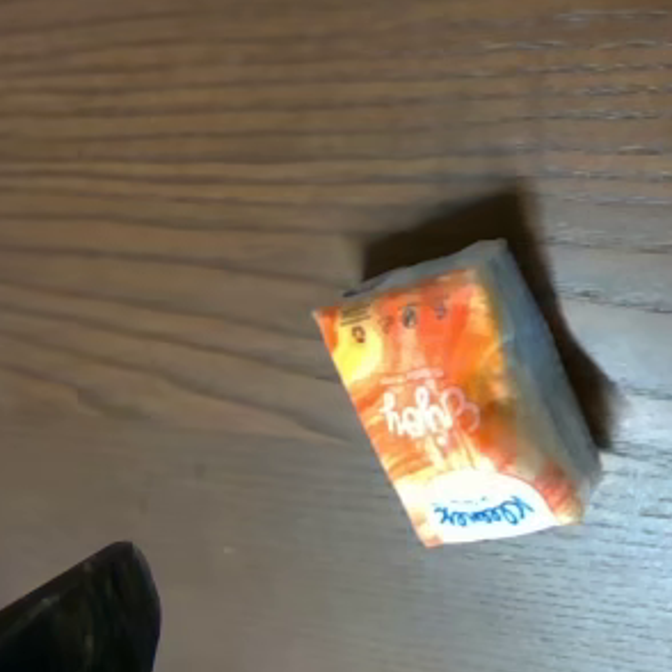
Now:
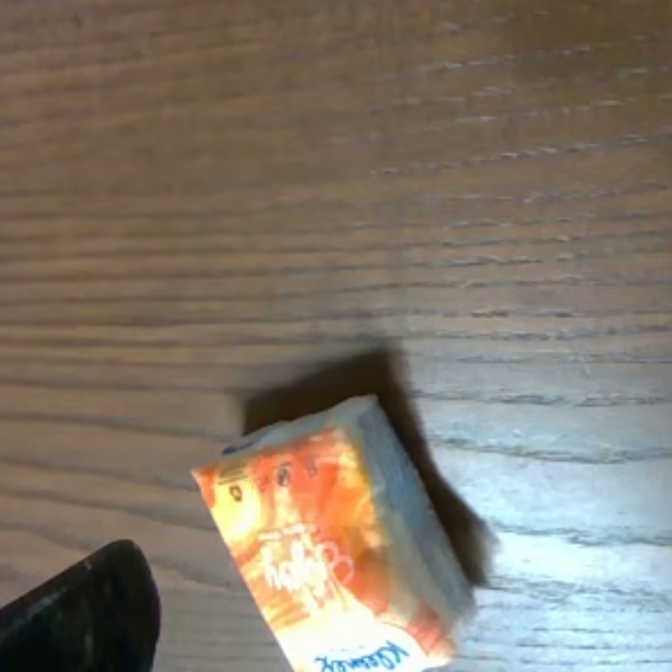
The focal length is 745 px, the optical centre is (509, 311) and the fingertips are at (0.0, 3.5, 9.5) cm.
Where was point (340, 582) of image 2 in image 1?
[465, 431]
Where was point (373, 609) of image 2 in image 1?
[498, 461]
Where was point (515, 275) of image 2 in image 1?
[669, 106]
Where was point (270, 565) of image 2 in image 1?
[392, 411]
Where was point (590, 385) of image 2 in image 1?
out of view
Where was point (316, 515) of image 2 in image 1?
[442, 359]
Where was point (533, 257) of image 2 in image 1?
out of view
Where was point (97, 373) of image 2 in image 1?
[216, 213]
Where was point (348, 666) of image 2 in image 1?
[469, 518]
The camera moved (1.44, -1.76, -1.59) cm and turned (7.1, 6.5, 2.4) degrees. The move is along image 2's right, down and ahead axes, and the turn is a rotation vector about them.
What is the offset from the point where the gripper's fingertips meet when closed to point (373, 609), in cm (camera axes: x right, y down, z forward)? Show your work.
Match in image 1: (498, 461)
Lens distortion: small
Without the rotation = (498, 461) rotated by (-7.1, -6.5, -2.4) degrees = (420, 564)
Shift in x = 420 - 373 = 47 px
Pixels from centre = 420 - 509 = -89 px
Depth = (focal length · move right - pixels from centre · move ahead) / shift = (745 · 1.44 - (-89) · (-1.59)) / 47 = (1072.8 - 141.51) / 47 = 931.29 / 47 = 19.8 cm
Right of the camera = (x - centre x) · depth / focal length = (373 - 509) · 19.8 / 745 = -3.6 cm
Down from the camera = (y - centre y) · depth / focal length = (609 - 311) · 19.8 / 745 = 7.9 cm
From the fingertips = (right, down, depth) - fingertips = (-3.6, 7.9, 19.8) - (0.0, 3.5, 9.5) = (-3.6, 4.4, 10.3) cm
Between the fingers? no
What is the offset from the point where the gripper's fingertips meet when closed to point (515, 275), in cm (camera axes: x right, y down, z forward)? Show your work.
Match in image 1: (669, 106)
Lens distortion: small
Without the rotation = (669, 106) rotated by (-7.1, -6.5, -2.4) degrees = (573, 201)
Shift in y = 201 - 275 = -74 px
Pixels from centre = 201 - 311 = -110 px
Depth = (focal length · move down - pixels from centre · move ahead) / shift = (745 · (-1.76) - (-110) · (-1.59)) / (-74) = (-1311.2 - 174.9) / (-74) = -1486.1 / (-74) = 20.1 cm
Right of the camera = (x - centre x) · depth / focal length = (515 - 509) · 20.1 / 745 = 0.2 cm
Down from the camera = (y - centre y) · depth / focal length = (275 - 311) · 20.1 / 745 = -1.0 cm
From the fingertips = (right, down, depth) - fingertips = (0.2, -1.0, 20.1) - (0.0, 3.5, 9.5) = (0.2, -4.5, 10.6) cm
Between the fingers? no
